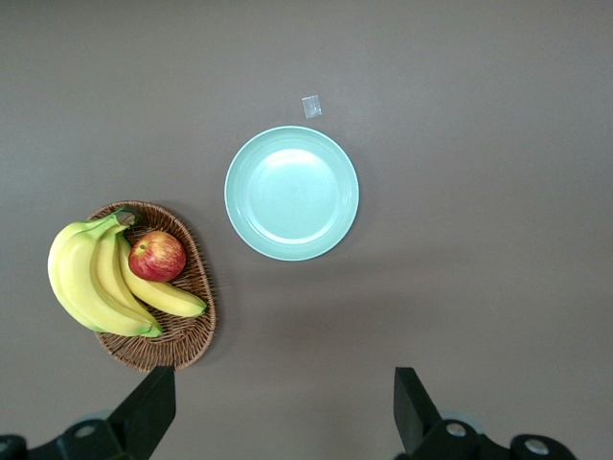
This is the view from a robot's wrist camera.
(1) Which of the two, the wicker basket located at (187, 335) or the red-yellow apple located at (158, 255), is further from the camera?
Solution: the wicker basket
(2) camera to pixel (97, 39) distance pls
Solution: 55 cm
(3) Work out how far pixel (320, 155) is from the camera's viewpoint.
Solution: 55 cm
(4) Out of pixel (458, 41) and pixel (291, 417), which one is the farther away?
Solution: pixel (291, 417)
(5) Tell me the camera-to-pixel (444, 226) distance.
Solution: 56 cm
